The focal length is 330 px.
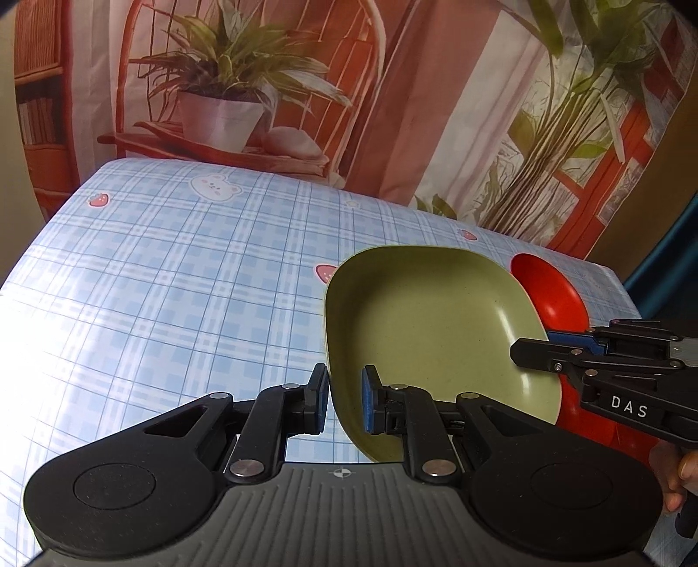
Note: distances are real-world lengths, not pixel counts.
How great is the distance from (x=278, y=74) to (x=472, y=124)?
0.963 feet

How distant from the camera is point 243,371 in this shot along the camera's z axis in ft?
0.716

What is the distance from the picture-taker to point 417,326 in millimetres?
207

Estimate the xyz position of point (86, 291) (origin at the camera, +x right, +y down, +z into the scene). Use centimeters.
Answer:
(-21.7, -0.3, 21.5)

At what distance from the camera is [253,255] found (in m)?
0.291

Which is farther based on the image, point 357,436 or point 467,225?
point 467,225

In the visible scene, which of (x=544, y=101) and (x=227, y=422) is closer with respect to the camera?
(x=227, y=422)

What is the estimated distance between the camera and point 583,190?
0.454m

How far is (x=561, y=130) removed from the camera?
38.6cm

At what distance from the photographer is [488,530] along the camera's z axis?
4.0 cm

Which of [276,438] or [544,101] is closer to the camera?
[276,438]

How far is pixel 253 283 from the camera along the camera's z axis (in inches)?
10.65

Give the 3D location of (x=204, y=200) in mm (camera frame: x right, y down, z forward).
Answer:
(-151, -103, 326)

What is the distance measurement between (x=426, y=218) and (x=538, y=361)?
292mm

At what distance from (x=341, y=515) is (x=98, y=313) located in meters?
0.254

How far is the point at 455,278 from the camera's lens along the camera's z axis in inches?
8.76

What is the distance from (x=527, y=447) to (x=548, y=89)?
0.523 m
